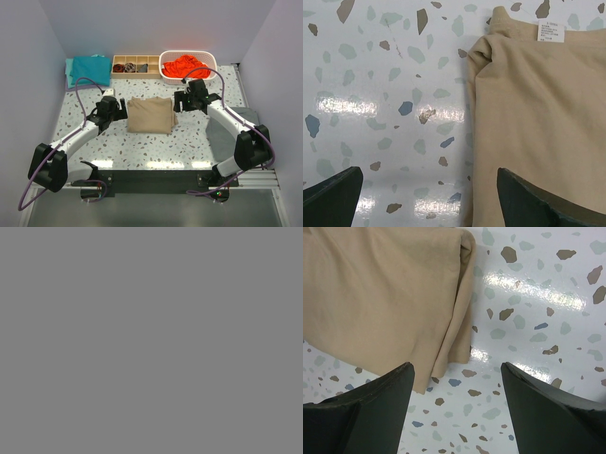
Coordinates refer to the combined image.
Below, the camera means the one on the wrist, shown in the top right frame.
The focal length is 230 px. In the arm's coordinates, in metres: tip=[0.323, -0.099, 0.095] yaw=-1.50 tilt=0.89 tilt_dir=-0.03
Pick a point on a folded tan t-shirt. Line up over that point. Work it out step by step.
Folded tan t-shirt: pixel (551, 121)
Going straight down, the gripper lands at: (421, 162)
Gap right in the image: about 0.126 m
Gap up in the image: about 0.042 m
Image right, in the arm's axes = (cos(yaw), sin(yaw)) = (cos(-1.50), sin(-1.50)) = (0.071, -0.997)
Image up, in the arm's axes = (-sin(yaw), cos(yaw)) = (0.997, 0.071)
Move = gap right * image right + gap up * image up = 0.126 * (0.071, -0.997) + 0.042 * (0.997, 0.071) = (0.051, -0.123) m
Target = tip + move = (0.323, -0.099) + (0.051, -0.123) = (0.374, -0.222) m
Length of the move = sqrt(0.051^2 + (-0.123)^2) = 0.133 m
Lined up already (within 0.02 m)? 0.133 >= 0.02, so no
